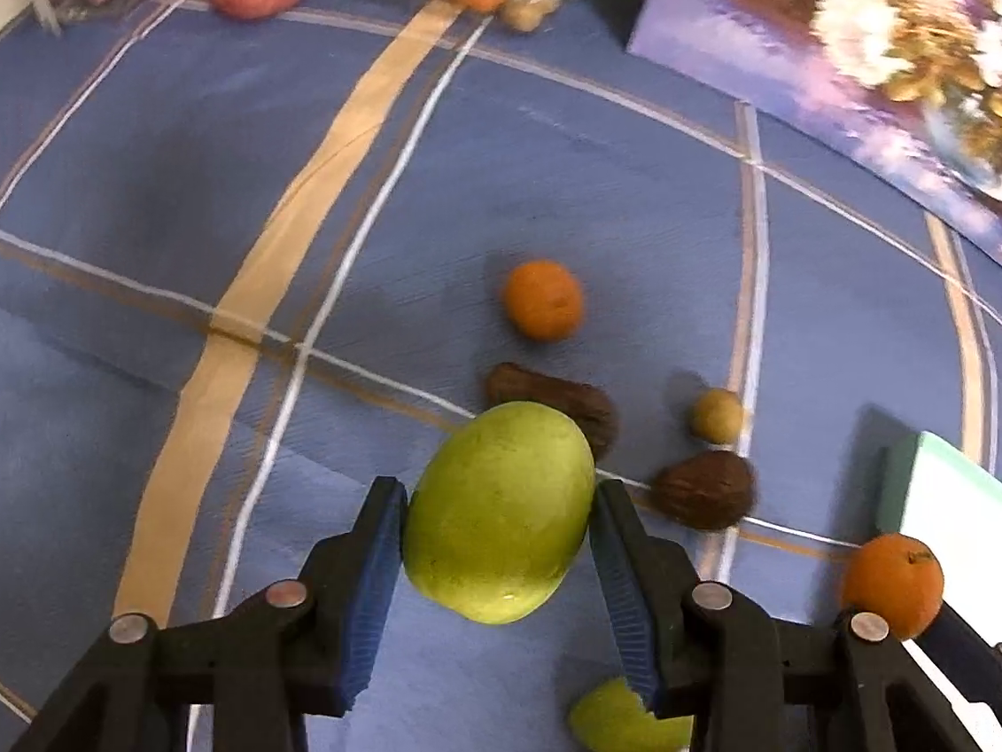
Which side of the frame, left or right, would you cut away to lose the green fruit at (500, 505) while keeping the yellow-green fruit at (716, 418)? Left.
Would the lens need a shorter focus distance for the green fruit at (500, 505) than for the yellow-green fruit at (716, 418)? Yes.
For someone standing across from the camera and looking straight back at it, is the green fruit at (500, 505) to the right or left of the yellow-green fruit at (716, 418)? Right.
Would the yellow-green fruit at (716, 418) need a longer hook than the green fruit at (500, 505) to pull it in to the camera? Yes.
